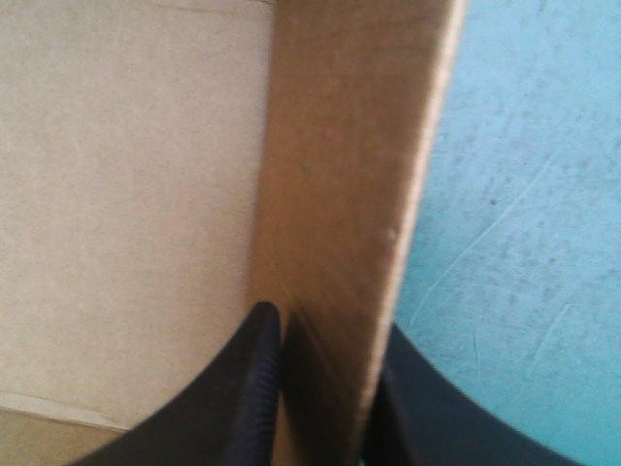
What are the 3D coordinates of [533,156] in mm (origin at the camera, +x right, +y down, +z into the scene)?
(82, -20, 176)

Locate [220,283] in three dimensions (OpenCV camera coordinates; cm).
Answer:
(-3.5, 2.9, 18.8)

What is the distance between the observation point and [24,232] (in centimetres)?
19.0

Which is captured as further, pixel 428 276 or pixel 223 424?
pixel 428 276

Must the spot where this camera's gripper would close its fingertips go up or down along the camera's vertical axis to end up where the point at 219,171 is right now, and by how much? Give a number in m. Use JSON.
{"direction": "up", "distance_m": 0.047}

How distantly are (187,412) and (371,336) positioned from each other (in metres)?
0.033

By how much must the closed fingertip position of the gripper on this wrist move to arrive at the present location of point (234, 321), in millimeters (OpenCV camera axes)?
(-31, 12, 67)

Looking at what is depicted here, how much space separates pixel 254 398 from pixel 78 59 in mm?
153

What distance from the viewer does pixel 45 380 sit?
0.192 metres

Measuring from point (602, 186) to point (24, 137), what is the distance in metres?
0.216

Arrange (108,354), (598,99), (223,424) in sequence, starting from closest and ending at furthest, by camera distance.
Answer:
(223,424) → (598,99) → (108,354)

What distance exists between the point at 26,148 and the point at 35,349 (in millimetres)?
80

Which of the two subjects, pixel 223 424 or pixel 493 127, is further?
pixel 493 127

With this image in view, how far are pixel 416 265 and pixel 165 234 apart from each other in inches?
3.86

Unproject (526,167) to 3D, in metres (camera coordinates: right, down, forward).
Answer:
(0.079, -0.016, 0.177)

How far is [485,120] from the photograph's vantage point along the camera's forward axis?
17.6 cm

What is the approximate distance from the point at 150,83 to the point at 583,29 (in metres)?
0.156

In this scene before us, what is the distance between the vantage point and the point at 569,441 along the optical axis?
0.189 meters

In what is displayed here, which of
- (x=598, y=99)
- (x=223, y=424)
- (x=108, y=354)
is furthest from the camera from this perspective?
(x=108, y=354)

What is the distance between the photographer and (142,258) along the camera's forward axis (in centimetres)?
18.8

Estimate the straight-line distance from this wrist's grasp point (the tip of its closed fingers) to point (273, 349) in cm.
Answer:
2.3

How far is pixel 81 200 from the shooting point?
18.7 centimetres

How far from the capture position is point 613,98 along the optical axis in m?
0.172

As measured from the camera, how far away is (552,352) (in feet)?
0.607

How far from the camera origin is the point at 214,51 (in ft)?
0.579

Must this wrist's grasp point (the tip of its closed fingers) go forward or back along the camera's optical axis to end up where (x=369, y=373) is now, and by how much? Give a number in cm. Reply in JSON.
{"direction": "back", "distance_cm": 3.6}
